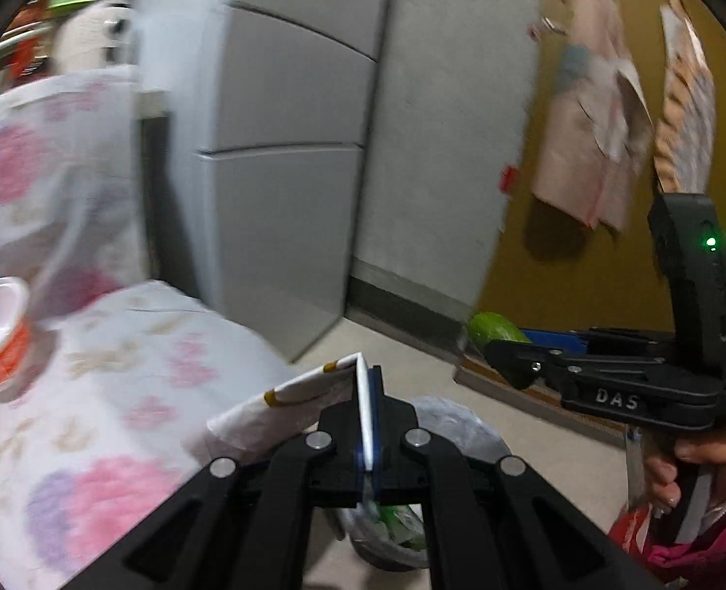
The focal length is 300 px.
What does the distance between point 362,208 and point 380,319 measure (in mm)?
405

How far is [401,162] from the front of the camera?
847 mm

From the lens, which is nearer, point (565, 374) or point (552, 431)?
point (565, 374)

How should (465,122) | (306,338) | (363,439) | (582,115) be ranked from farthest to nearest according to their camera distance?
(306,338) → (465,122) → (582,115) → (363,439)

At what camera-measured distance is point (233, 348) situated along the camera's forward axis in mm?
250

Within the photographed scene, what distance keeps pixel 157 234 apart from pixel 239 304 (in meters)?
0.244

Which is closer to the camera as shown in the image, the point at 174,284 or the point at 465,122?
the point at 174,284

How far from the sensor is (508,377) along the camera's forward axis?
0.160 metres

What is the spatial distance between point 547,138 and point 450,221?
0.392 meters

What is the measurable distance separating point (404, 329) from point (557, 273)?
0.566m

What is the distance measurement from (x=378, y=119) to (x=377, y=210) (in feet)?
0.973

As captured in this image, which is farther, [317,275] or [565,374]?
[317,275]

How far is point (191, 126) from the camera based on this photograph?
1.296 feet

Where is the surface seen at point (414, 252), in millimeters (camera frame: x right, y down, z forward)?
(164, -136, 948)

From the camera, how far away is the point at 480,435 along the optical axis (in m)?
0.436

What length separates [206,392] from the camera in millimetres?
203

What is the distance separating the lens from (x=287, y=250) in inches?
26.37

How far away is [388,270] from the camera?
3.347ft

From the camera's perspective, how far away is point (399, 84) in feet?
2.409

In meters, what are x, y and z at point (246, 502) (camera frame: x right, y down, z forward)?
(-0.029, 0.052, 0.059)

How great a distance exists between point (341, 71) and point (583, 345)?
0.716 metres

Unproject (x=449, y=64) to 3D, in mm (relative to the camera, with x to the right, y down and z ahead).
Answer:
(240, -653, 644)

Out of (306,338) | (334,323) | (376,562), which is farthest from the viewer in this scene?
(334,323)
